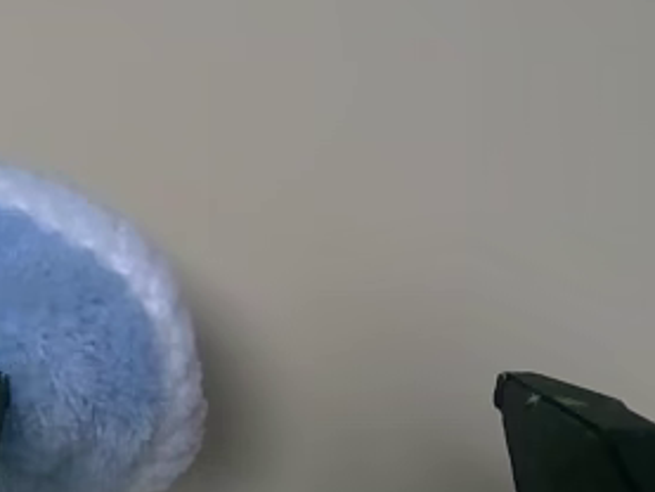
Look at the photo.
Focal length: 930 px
**Please tell me the depth of point 86,74 as seen from the camera. [centimetres]**
It's 16.9 cm away.

**For the log: distance between point 391,398 and point 604,136, in centimetres?**
Roughly 7.6 cm.

**Okay, point 412,183 versus point 367,483: which one's closer to the camera?**
point 367,483

**What is the depth value of point 391,398, in centimetres?**
Close to 16.4 cm.

**In this picture, how far from the camera is point 649,474, in centimetres?**
Close to 9.8 cm.

**does point 464,486 exceed 8 cm in distance from the camera**
Yes

**Distance of point 604,136 from the lens, in centimetres?**
20.4 cm from the camera.

**Can you measure point 412,183 to point 367,483, in centimetres?**
approx 5.9 cm

